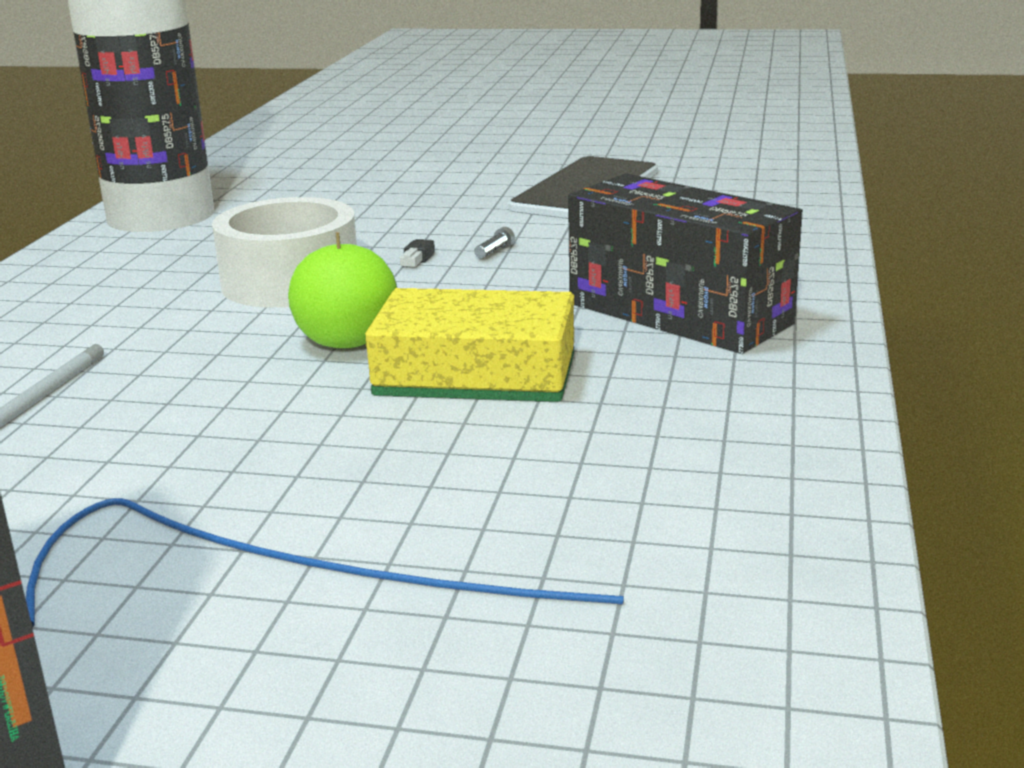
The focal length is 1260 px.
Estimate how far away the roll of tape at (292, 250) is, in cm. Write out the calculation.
Actual size: about 9.6 cm
Edges: (217, 261), (356, 242)
Apparent size = sqrt((356 - 217)^2 + (261 - 242)^2) = 140 px
Depth = focal length * actual size / apparent size = 1260 * 9.6 / 140 = 86.4 cm
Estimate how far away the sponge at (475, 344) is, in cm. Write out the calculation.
Actual size: about 11.9 cm
Edges: (366, 342), (574, 347)
Apparent size = sqrt((574 - 366)^2 + (347 - 342)^2) = 208 px
Depth = focal length * actual size / apparent size = 1260 * 11.9 / 208 = 72.1 cm
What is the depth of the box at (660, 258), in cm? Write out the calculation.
Actual size: about 14.8 cm
Edges: (569, 240), (797, 286)
Apparent size = sqrt((797 - 569)^2 + (286 - 240)^2) = 233 px
Depth = focal length * actual size / apparent size = 1260 * 14.8 / 233 = 80.0 cm
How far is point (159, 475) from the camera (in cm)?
64.9
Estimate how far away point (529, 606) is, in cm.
53.4
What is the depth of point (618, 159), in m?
1.142
